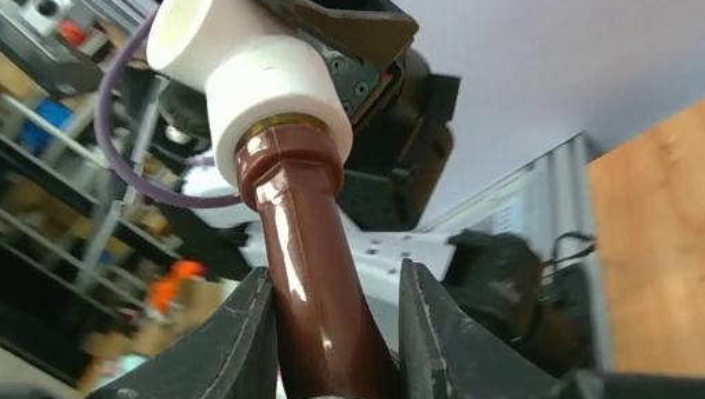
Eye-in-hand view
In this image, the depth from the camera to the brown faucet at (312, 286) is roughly 121 millimeters.
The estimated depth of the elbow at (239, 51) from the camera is 155 millimeters.
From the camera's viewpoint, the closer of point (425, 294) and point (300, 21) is point (425, 294).
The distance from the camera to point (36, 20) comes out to 696 millimeters.
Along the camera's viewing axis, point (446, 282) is 460 millimeters out.
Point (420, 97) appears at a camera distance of 330 millimeters.
